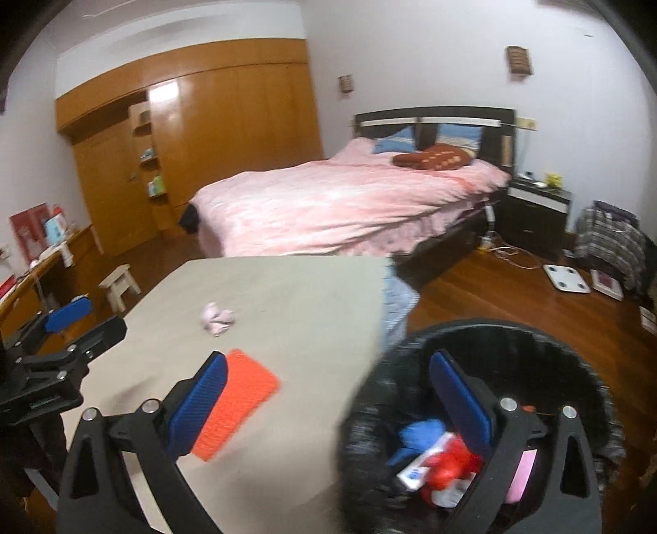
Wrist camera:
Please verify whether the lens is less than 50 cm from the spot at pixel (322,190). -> No.
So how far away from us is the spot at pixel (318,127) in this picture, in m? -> 3.335 m.
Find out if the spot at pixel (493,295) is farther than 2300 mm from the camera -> No.
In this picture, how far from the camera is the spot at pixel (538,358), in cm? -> 24.8 cm.
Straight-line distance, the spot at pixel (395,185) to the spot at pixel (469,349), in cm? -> 93.3 cm.
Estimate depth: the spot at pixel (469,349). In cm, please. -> 29.9 cm.
